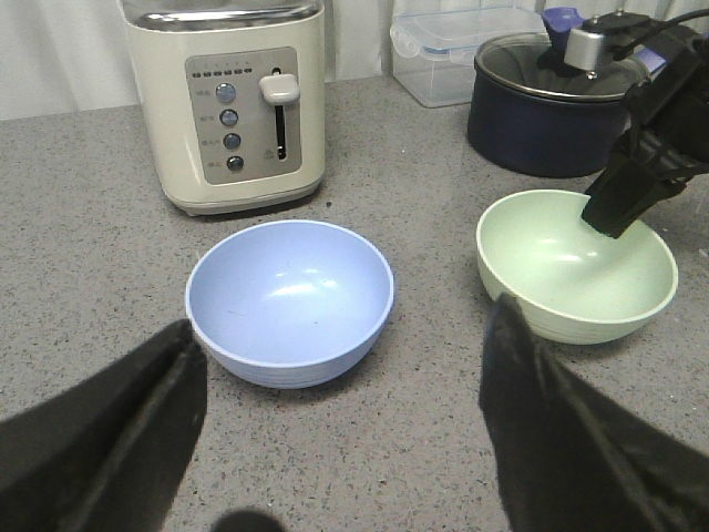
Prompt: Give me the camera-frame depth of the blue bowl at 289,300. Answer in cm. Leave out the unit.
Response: 40.3

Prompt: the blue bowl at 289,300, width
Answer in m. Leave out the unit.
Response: 0.129

